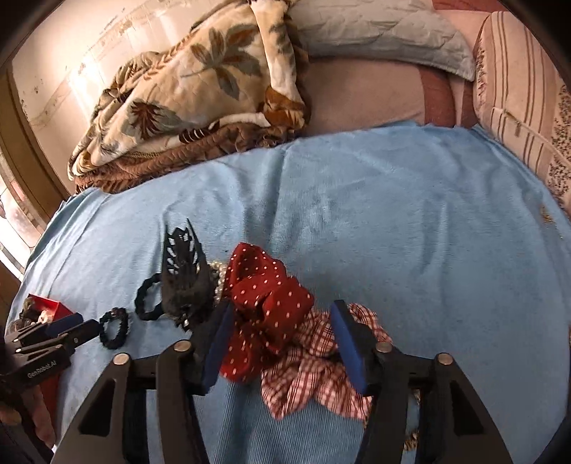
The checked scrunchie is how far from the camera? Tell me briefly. Estimated at 11 cm.
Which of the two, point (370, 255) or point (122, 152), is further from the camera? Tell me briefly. Looks like point (122, 152).
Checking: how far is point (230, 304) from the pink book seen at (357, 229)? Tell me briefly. I'd need a view that shows the pink book, and this one doesn't.
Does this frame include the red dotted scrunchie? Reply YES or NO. YES
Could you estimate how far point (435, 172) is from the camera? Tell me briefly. That's 22 cm.
